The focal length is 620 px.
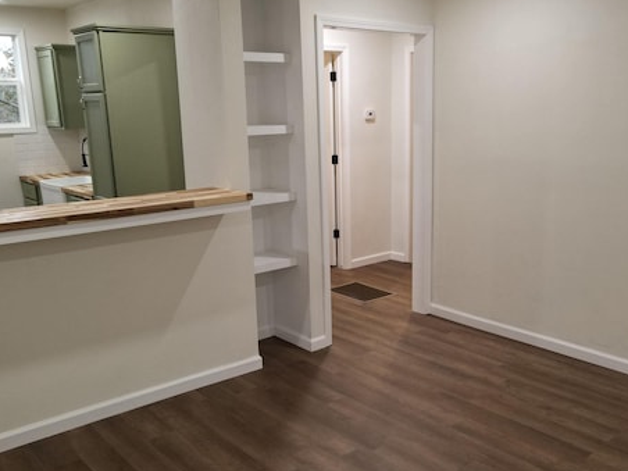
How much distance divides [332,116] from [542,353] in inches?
120

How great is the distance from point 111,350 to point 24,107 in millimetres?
4185

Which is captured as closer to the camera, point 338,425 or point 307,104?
point 338,425

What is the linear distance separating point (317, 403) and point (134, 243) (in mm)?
1284

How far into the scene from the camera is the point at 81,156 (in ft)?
22.1

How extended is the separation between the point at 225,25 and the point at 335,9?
759 mm

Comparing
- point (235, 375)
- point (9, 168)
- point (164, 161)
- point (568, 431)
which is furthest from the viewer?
point (9, 168)

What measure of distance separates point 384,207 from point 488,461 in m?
3.84

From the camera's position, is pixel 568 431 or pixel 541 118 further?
pixel 541 118

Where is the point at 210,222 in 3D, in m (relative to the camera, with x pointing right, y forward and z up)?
(-0.57, 3.49, 0.07)

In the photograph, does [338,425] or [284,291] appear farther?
[284,291]

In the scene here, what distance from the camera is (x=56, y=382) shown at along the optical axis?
310 cm

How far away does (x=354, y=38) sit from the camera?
5.74 meters

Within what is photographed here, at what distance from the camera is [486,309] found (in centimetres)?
431

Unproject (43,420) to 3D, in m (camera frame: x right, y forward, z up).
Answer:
(-1.32, 3.09, -0.91)

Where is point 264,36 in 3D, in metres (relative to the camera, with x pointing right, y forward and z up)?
(-0.30, 3.93, 1.24)

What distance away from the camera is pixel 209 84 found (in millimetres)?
3546

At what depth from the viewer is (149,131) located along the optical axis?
15.1ft

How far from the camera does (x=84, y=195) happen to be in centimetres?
509

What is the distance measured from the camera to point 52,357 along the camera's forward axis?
3.08 meters

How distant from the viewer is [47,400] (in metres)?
3.09

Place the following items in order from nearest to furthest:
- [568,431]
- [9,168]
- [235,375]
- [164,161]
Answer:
[568,431] → [235,375] → [164,161] → [9,168]

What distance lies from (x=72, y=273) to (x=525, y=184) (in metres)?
2.72
